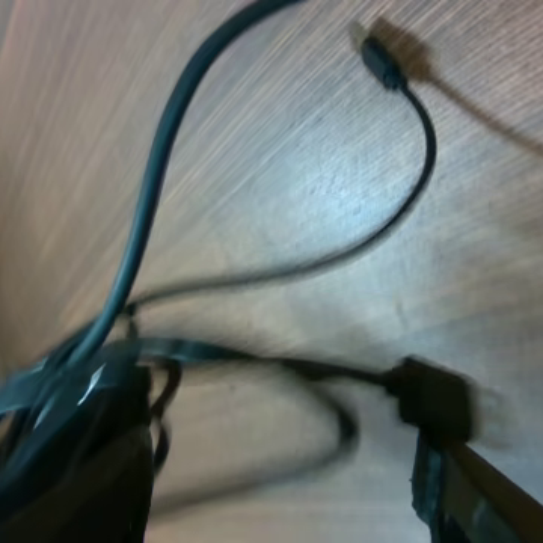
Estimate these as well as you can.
[request] Before approaching the small plug at pixel (380, 62), how far must I move horizontally and vertically to be lined up?
[reply] Right by 3.5 cm, up by 6.6 cm
[request] What's the approach-axis offset to the small plug at pixel (380, 62) from the fingertips?
[reply] Approximately 14.1 cm
